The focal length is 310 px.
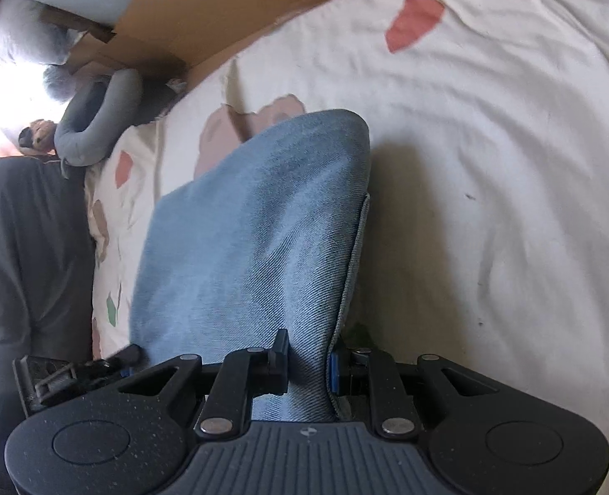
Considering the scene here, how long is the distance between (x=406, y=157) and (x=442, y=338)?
117 millimetres

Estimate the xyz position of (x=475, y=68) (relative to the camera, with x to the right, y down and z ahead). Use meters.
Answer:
(0.117, -0.126, 0.166)

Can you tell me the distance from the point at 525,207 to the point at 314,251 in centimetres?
12.1

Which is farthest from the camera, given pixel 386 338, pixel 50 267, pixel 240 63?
pixel 50 267

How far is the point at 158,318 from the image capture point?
0.829 ft

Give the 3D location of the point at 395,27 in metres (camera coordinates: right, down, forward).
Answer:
(0.081, -0.201, 0.222)

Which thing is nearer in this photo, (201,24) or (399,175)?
(399,175)

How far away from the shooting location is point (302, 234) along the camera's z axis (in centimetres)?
14.1

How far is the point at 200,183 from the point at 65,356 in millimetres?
812

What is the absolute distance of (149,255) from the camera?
26.6 cm

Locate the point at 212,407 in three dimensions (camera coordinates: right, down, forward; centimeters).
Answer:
(-2.1, 3.6, 6.2)

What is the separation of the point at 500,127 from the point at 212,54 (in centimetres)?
60.4

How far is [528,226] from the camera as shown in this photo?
0.137 meters

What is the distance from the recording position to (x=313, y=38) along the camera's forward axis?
296 mm

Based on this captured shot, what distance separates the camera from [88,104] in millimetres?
606

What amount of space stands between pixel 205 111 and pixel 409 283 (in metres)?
0.398

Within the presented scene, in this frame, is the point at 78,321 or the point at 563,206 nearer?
the point at 563,206

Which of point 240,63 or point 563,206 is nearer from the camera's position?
point 563,206

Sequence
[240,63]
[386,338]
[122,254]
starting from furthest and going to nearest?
1. [122,254]
2. [240,63]
3. [386,338]

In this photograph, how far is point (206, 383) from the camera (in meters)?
0.081

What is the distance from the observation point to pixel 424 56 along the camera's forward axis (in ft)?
0.644

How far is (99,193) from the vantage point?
2.052ft
